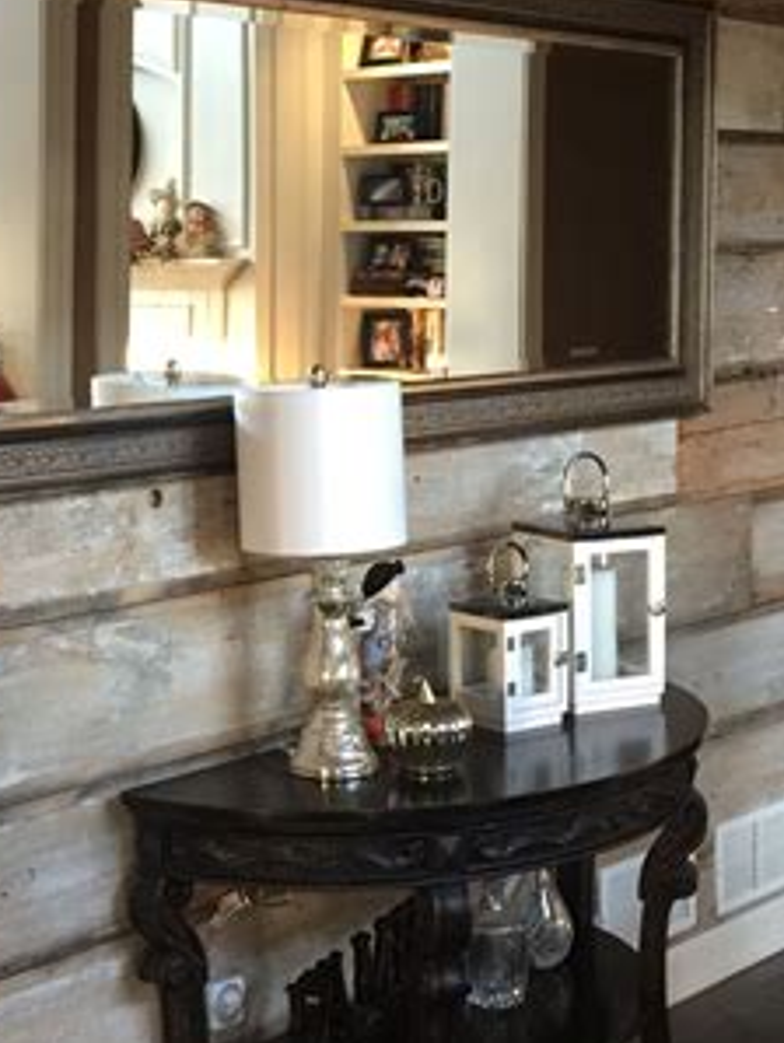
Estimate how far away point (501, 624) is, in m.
3.07
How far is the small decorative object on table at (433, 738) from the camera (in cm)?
285.9
